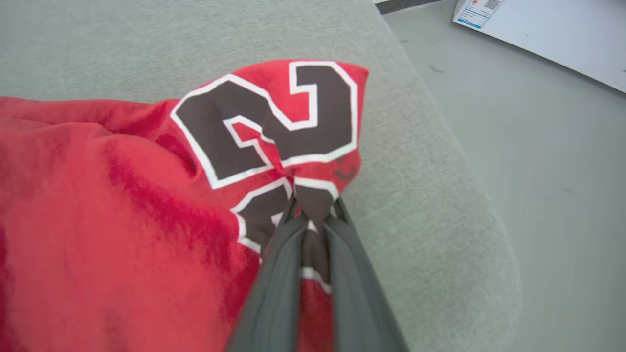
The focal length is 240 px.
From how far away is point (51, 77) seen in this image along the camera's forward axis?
0.164m

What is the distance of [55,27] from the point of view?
182 millimetres

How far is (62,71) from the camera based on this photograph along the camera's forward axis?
0.164 meters

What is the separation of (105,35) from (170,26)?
0.167ft

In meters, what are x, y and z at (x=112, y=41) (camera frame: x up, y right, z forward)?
(0.098, -0.150, 0.173)

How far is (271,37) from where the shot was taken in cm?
17.6

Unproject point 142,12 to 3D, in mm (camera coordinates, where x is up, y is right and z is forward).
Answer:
(130, -138, 188)

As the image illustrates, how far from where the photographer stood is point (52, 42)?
176mm

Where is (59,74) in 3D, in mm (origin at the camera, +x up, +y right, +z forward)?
(71, -183, 163)

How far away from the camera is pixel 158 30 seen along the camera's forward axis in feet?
0.583

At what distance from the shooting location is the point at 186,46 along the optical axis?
0.555ft

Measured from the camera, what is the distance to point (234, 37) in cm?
17.4

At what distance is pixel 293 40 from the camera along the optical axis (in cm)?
17.7
